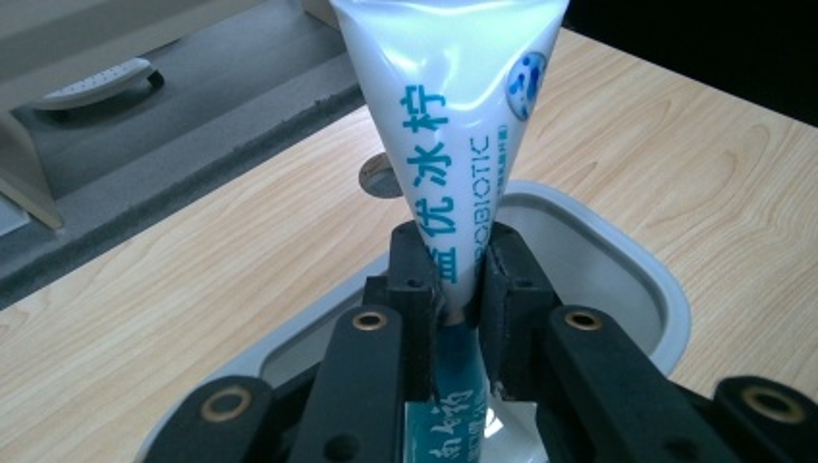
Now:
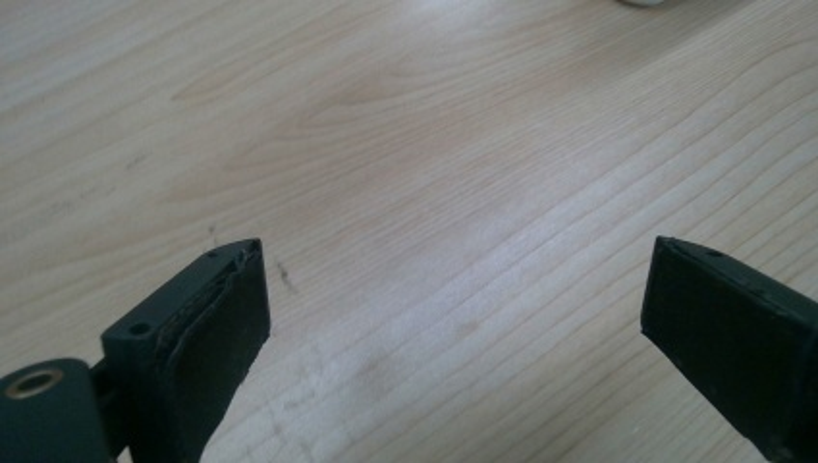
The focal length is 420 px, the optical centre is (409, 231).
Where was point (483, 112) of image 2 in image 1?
out of view
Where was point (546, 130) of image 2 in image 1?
out of view
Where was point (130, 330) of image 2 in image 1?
on the gripper
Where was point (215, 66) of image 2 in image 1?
out of view
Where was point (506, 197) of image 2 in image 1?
out of view
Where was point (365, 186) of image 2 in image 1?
out of view
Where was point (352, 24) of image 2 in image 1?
out of view
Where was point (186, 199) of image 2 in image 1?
out of view
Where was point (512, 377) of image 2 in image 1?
out of view
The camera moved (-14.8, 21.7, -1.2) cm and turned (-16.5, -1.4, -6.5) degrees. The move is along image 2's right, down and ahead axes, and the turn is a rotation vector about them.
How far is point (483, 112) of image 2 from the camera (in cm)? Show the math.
Same point in image 1: out of view, so can't triangulate
Estimated depth ≈ 20.2 cm
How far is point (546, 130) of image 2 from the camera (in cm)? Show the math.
Same point in image 1: out of view, so can't triangulate
Estimated depth ≈ 19.6 cm
